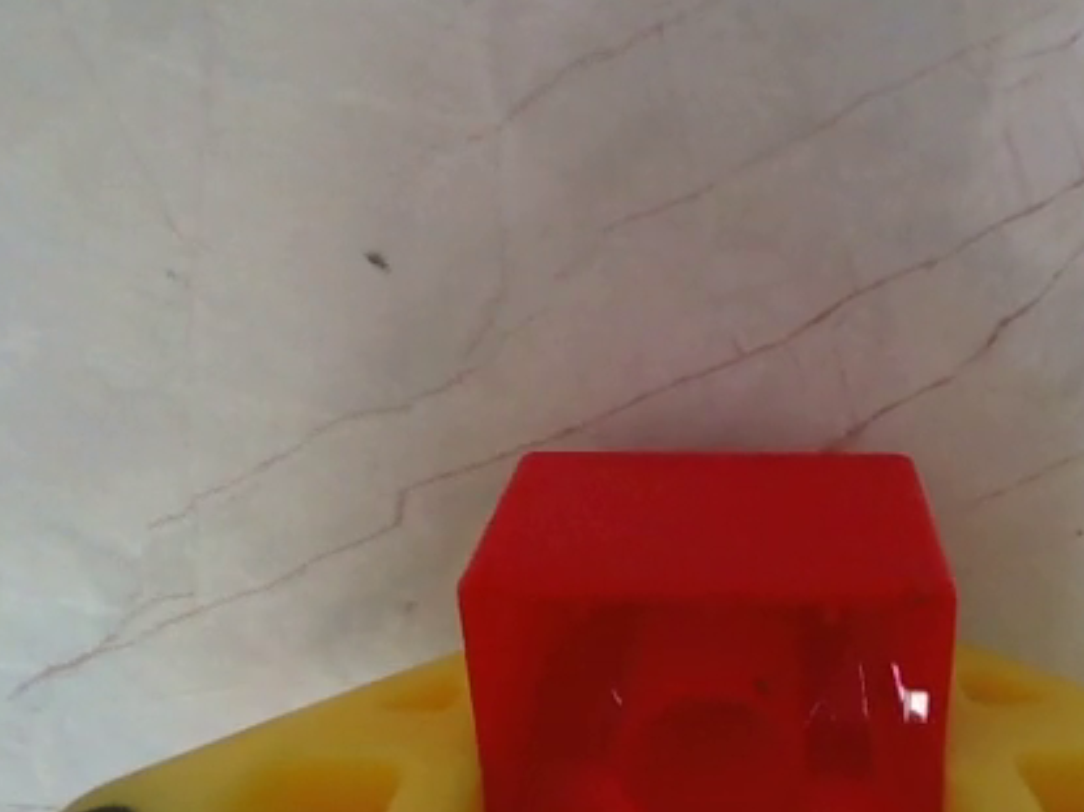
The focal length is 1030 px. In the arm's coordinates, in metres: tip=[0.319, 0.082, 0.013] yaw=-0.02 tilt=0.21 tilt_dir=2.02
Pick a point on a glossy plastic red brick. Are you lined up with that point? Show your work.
Glossy plastic red brick: pixel (706, 646)
Spot straight below the gripper: (709, 695)
Offset right in the image ≈ 0.002 m
Offset up in the image ≈ 0.019 m
Image right, in the arm's axes = (cos(yaw), sin(yaw)) = (cos(-0.02), sin(-0.02)) = (1.000, -0.020)
Image up, in the arm's axes = (-sin(yaw), cos(yaw)) = (0.020, 1.000)
Move = offset right · image right + offset up · image up = 0.002 · (1.000, -0.020) + 0.019 · (0.020, 1.000) = (0.002, 0.019) m
Target = tip + move = (0.319, 0.082) + (0.002, 0.019) = (0.321, 0.101) m
Distance to move = √(0.002² + 0.019²) = 0.019 m
Lined up (within 0.02 m)? 0.019 < 0.02, so yes
